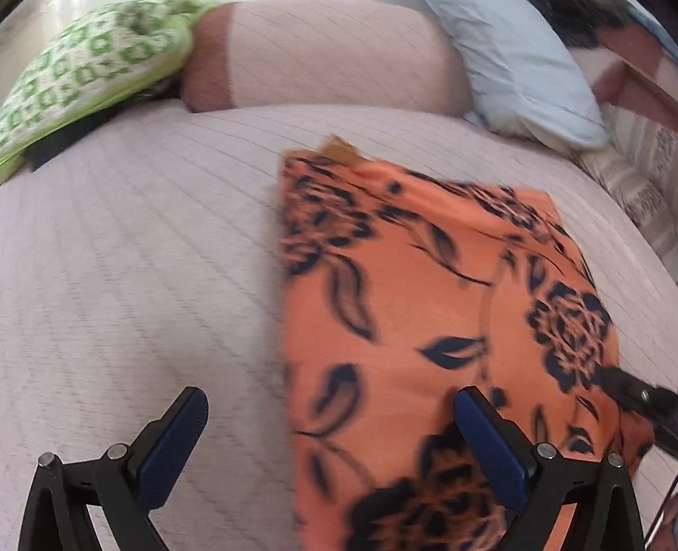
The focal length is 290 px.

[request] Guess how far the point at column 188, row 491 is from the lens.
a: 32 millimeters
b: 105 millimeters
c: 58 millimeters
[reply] b: 105 millimeters
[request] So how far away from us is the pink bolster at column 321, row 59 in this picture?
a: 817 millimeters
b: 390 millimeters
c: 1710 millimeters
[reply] b: 390 millimeters
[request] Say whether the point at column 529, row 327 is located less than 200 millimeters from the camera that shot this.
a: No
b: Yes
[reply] b: Yes
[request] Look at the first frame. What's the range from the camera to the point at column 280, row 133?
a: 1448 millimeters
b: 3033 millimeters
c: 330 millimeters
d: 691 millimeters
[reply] c: 330 millimeters
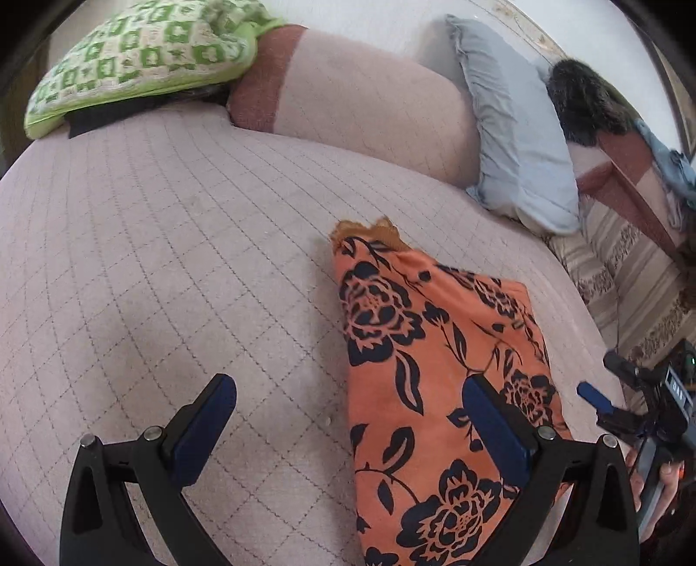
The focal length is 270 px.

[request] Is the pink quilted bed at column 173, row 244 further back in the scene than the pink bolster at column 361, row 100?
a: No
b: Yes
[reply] a: No
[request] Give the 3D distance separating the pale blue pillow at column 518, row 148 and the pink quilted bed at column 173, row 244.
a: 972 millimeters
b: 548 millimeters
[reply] b: 548 millimeters
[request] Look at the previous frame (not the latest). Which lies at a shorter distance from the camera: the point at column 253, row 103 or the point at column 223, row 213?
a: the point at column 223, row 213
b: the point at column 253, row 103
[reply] a: the point at column 223, row 213
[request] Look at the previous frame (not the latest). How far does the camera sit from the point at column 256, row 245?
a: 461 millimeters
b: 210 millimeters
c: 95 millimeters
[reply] b: 210 millimeters
